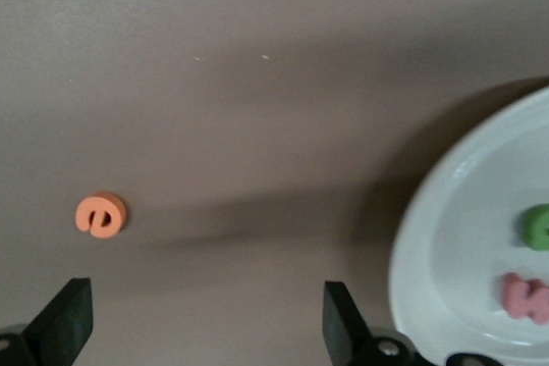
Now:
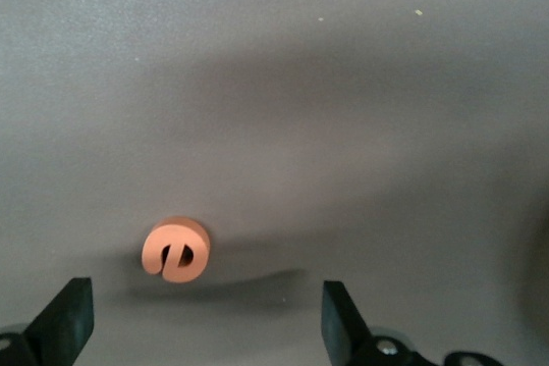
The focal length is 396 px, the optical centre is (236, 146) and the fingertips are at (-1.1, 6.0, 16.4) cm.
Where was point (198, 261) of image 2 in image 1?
[115, 223]
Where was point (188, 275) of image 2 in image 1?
[108, 233]
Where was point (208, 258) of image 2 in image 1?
[122, 221]
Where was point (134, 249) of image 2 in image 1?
[70, 211]
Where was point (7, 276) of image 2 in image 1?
out of view
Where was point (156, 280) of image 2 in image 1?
[85, 235]
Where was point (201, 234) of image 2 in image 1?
[116, 205]
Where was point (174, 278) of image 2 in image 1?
[98, 234]
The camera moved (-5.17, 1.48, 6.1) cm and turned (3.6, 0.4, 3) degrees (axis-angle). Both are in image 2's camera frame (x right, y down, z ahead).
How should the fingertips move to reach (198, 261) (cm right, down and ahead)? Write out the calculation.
In image 1: (115, 223)
Lens distortion: small
Without the rotation = (115, 223) rotated by (-3.6, -0.4, -3) degrees = (115, 256)
Shift in x = 115 − 198 = -83 px
Pixels from centre = 115 − 236 = -121 px
Depth = (focal length × move right − pixels from centre × move ahead) / shift = (396 × (-5.17) − (-121) × 6.1) / (-83) = (-2047.32 − (-738.1)) / (-83) = -1309.22 / (-83) = 15.8 cm
Right of the camera = (x − centre x) × depth / focal length = (198 − 236) × 15.8 / 396 = -1.5 cm
Down from the camera = (y − centre y) × depth / focal length = (261 − 146) × 15.8 / 396 = 4.6 cm
From the fingertips = (right, down, depth) − fingertips = (-1.5, 4.6, 15.8) − (-1.1, 6.0, 16.4) = (-0.4, -1.4, -0.6) cm
Between the fingers? maybe
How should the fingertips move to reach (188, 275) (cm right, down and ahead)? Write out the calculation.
In image 1: (108, 233)
Lens distortion: small
Without the rotation = (108, 233) rotated by (-3.6, -0.4, -3) degrees = (108, 267)
Shift in x = 108 − 188 = -80 px
Pixels from centre = 108 − 236 = -128 px
Depth = (focal length × move right − pixels from centre × move ahead) / shift = (396 × (-5.17) − (-128) × 6.1) / (-80) = (-2047.32 − (-780.8)) / (-80) = -1266.52 / (-80) = 15.8 cm
Right of the camera = (x − centre x) × depth / focal length = (188 − 236) × 15.8 / 396 = -1.9 cm
Down from the camera = (y − centre y) × depth / focal length = (275 − 146) × 15.8 / 396 = 5.1 cm
From the fingertips = (right, down, depth) − fingertips = (-1.9, 5.1, 15.8) − (-1.1, 6.0, 16.4) = (-0.8, -0.9, -0.6) cm
Between the fingers? yes
